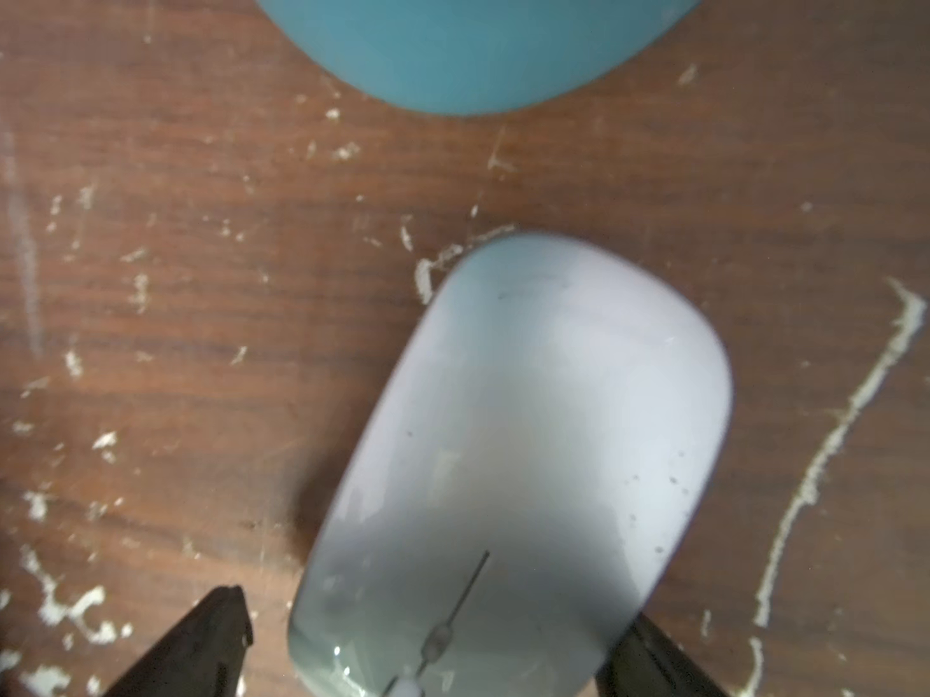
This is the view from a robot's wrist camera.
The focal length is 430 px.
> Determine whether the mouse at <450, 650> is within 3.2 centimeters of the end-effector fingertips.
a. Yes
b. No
a.
